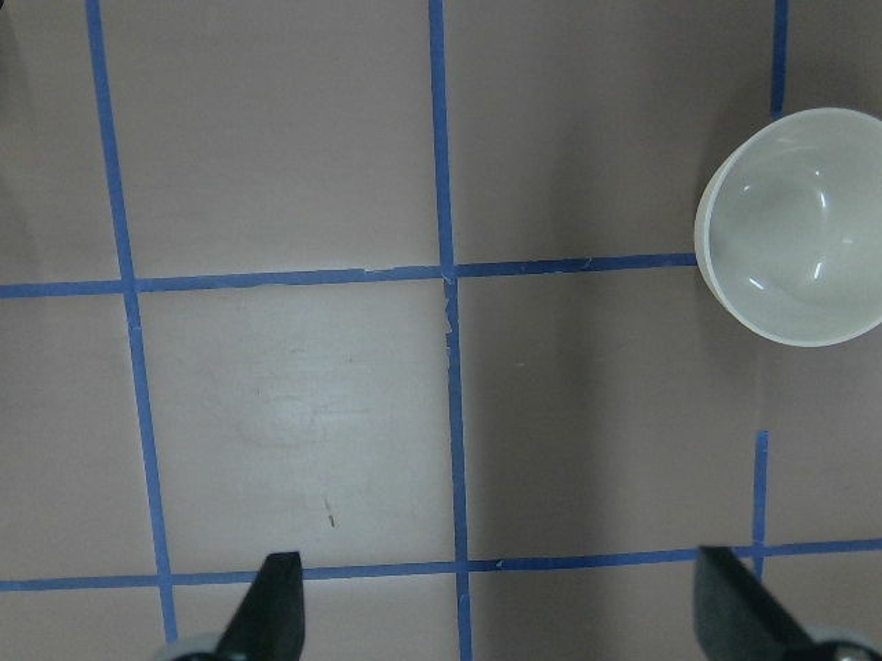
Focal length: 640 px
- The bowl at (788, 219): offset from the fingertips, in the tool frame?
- 23.7 centimetres right, 10.5 centimetres up, 32.2 centimetres forward
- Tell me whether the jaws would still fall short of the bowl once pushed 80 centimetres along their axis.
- No
